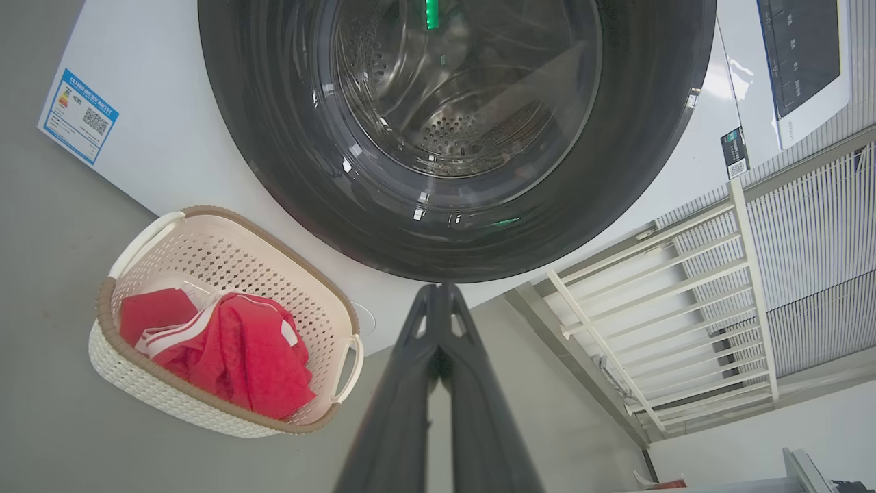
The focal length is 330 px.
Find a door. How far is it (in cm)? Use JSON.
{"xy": [274, 172], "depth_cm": 38.7}
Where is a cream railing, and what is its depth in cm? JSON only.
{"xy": [657, 322], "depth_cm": 180.4}
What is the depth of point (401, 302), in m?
0.578
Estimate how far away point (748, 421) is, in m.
2.026
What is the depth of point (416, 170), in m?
0.459
